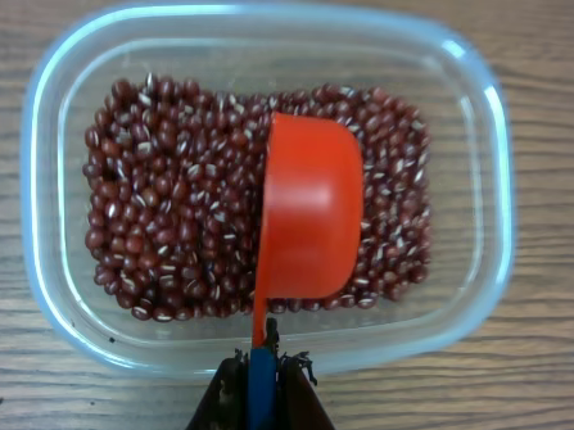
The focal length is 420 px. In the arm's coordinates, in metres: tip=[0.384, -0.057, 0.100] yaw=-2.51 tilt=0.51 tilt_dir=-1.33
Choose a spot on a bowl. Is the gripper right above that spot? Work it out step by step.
Bowl: pixel (400, 43)
Where the gripper would land: (228, 312)
Error right in the image ≈ 0.087 m
Error up in the image ≈ 0.136 m
Image right, in the arm's axes = (cos(yaw), sin(yaw)) = (cos(-2.51), sin(-2.51)) = (-0.807, -0.590)
Image up, in the arm's axes = (-sin(yaw), cos(yaw)) = (0.590, -0.807)
Move = error right × image right + error up × image up = 0.087 × (-0.807, -0.590) + 0.136 × (0.590, -0.807) = (0.010, -0.161) m
Target = tip + move = (0.384, -0.057) + (0.010, -0.161) = (0.394, -0.218) m
Length of the move = √(0.010² + (-0.161)²) = 0.161 m
Lined up (within 0.02 m)? 0.161 ≥ 0.02, so no
